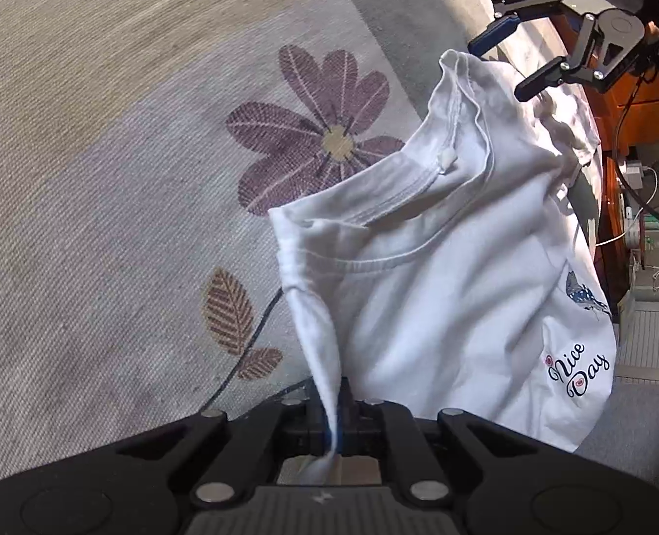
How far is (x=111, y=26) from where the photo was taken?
8.5cm

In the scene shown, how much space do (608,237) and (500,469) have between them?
3.096 feet

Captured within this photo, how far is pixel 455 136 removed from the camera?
18.6 cm

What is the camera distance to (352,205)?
14.3 centimetres

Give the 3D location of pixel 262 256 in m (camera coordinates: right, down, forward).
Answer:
(-0.023, -0.004, 0.123)

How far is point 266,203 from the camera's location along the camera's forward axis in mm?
124

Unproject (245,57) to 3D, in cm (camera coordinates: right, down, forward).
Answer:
(-3.1, -8.0, 11.8)

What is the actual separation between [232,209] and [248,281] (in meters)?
0.025

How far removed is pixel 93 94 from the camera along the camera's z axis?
0.085m

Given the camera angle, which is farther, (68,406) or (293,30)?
(293,30)

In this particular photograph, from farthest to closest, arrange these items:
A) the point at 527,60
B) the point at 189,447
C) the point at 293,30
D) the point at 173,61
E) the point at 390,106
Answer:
1. the point at 527,60
2. the point at 390,106
3. the point at 293,30
4. the point at 173,61
5. the point at 189,447

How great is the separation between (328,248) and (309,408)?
0.189 feet

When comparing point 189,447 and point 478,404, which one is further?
point 478,404

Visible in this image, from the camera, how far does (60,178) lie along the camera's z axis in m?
0.080

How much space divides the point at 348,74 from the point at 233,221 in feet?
0.297

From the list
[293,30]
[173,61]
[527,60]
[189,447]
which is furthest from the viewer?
[527,60]

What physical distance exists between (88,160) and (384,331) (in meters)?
0.131

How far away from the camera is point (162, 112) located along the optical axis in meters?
0.100

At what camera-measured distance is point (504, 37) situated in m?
0.214

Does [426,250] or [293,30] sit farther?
[426,250]

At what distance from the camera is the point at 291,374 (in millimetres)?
128

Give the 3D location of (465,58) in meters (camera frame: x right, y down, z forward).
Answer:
(0.090, -0.141, 0.202)

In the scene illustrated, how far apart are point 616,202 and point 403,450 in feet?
2.961
